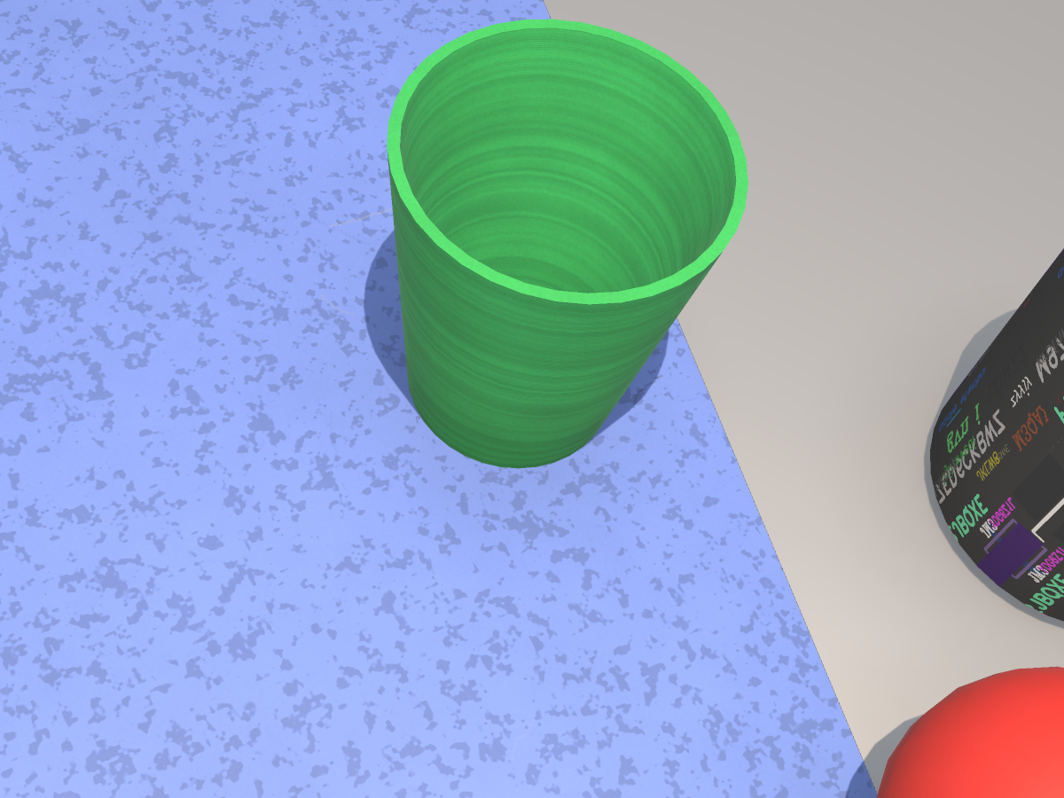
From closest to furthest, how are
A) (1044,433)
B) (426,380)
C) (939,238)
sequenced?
1. (1044,433)
2. (426,380)
3. (939,238)

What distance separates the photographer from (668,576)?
41.0 cm

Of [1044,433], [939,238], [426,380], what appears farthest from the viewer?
[939,238]

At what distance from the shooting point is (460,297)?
342mm

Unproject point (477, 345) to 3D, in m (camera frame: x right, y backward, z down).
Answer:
(-0.013, -0.358, -0.013)

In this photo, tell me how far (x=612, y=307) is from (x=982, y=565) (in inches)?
6.06

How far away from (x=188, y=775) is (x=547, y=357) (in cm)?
13.4

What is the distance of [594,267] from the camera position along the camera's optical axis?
427 millimetres

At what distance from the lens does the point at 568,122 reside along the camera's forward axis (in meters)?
0.39

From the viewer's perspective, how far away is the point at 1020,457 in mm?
386

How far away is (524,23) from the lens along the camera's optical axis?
0.37 meters

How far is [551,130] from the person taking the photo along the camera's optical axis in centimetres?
39.7

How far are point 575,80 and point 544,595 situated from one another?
5.38 inches

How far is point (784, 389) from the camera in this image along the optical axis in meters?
0.45

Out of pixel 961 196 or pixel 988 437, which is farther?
pixel 961 196

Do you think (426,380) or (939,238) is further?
(939,238)

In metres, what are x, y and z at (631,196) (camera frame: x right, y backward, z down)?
(0.027, -0.402, -0.055)

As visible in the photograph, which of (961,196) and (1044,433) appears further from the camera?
(961,196)

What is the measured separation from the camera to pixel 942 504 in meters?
0.43

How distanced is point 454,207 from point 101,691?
0.512 feet

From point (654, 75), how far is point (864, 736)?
0.595 feet

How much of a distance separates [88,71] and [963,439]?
0.29m

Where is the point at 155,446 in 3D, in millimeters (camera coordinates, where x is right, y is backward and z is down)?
(-103, -407, 13)
